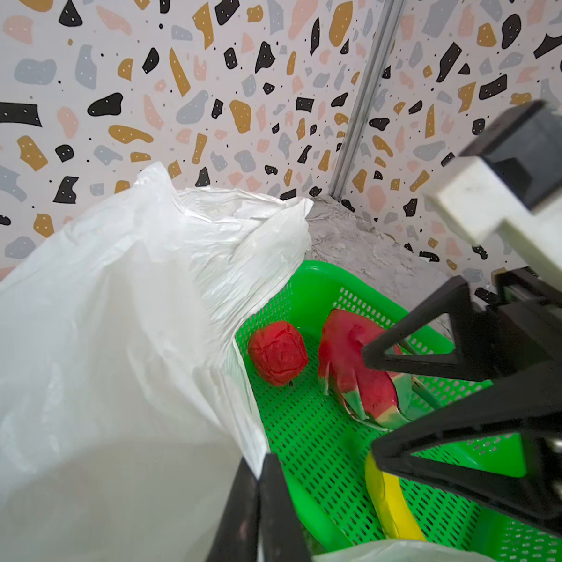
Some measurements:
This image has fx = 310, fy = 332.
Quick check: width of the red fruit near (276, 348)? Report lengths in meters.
0.064 meters
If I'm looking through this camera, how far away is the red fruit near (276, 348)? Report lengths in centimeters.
36.5 centimeters
